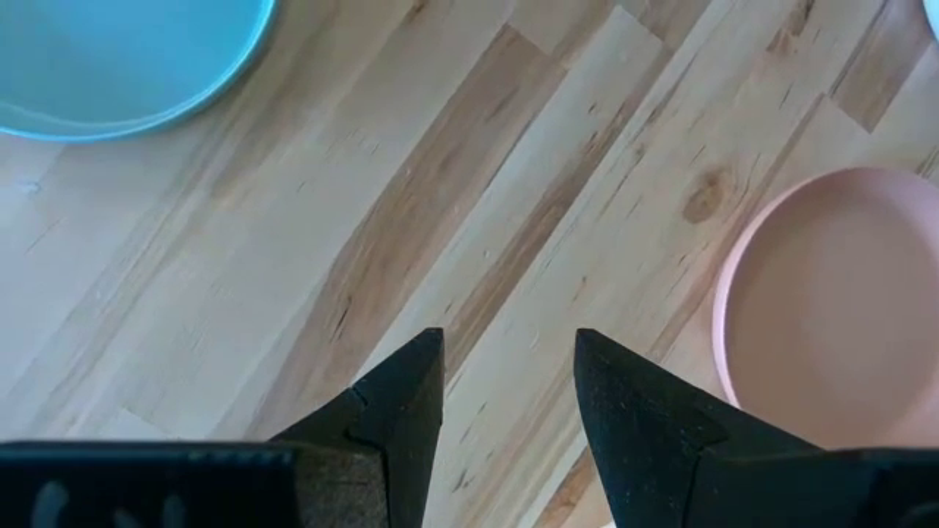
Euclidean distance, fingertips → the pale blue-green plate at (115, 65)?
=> 24.6 centimeters.
